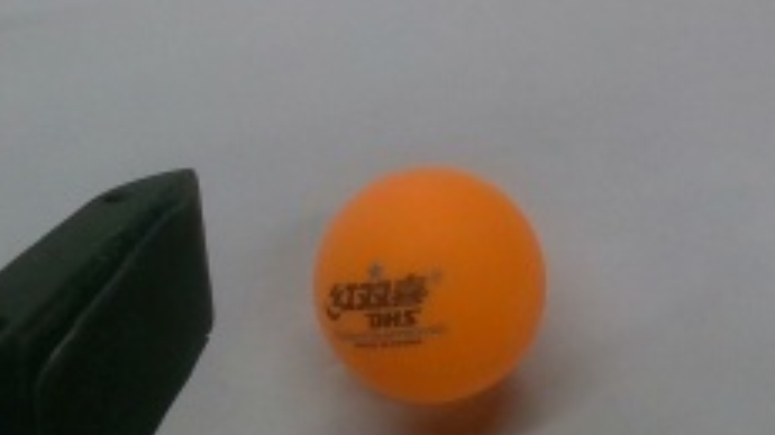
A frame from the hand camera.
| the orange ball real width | 3.8cm |
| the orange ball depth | 10.9cm |
